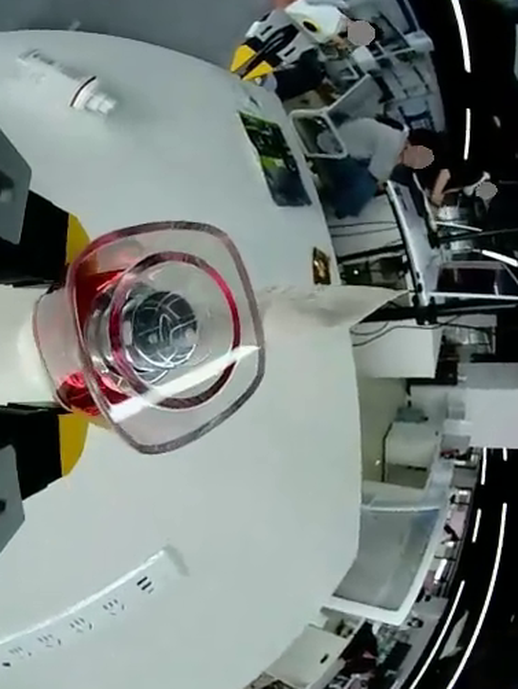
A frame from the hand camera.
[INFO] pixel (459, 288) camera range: 49.4 cm
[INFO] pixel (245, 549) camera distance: 29.9 cm
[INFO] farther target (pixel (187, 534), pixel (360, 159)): Pixel (360, 159)
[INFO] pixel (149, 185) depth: 21.5 cm
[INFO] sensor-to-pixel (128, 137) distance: 19.5 cm
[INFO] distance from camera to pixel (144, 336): 6.8 cm
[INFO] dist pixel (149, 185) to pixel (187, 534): 33.1 cm
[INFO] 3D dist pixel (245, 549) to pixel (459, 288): 60.3 cm
